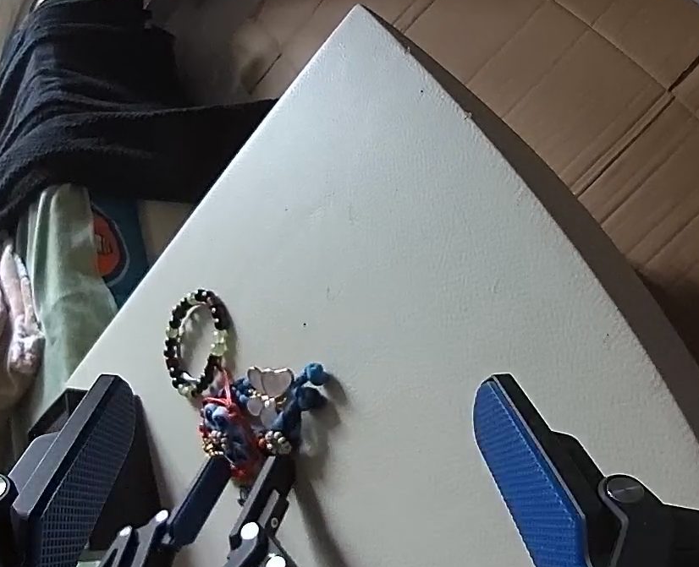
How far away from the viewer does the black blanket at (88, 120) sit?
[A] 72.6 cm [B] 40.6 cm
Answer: [A] 72.6 cm
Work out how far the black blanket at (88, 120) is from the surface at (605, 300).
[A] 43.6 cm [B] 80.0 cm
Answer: [B] 80.0 cm
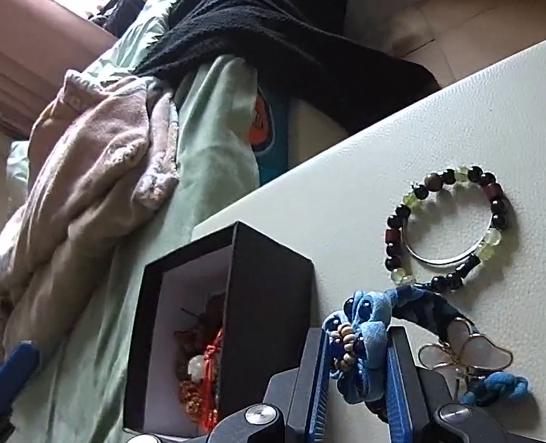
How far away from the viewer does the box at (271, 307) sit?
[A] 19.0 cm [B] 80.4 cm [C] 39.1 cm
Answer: [A] 19.0 cm
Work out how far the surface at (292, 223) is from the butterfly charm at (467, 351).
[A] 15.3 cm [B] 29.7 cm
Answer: [A] 15.3 cm
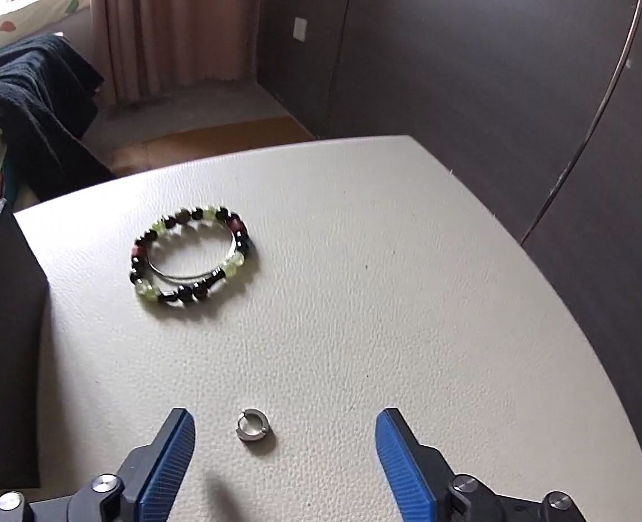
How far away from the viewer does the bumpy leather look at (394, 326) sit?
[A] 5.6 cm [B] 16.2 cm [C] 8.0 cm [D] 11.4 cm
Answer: [B] 16.2 cm
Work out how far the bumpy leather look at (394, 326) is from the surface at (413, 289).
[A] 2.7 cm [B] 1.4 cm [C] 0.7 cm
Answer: [A] 2.7 cm
